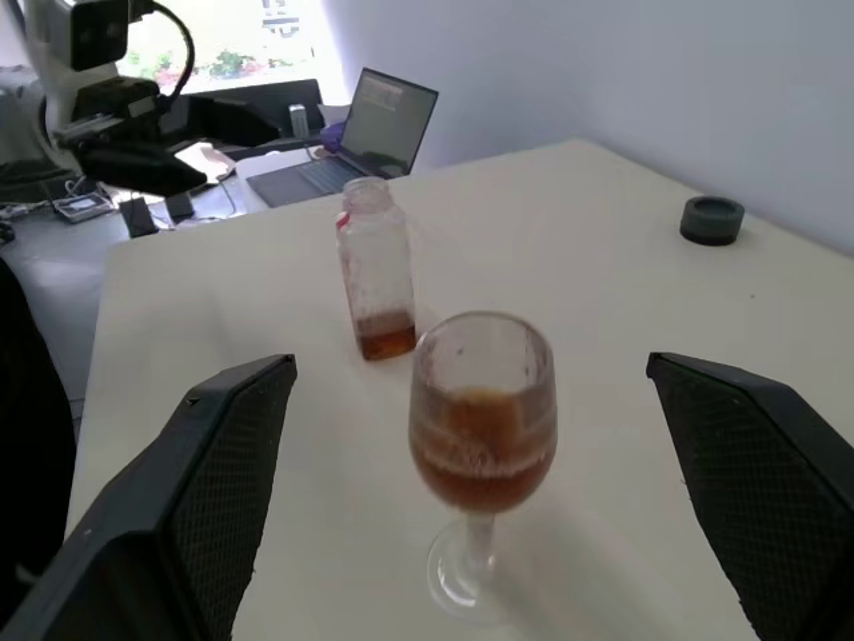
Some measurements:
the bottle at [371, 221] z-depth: 39.4 cm.
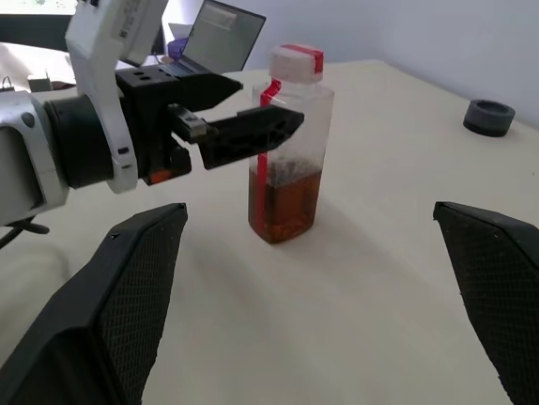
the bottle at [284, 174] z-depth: 28.4 cm.
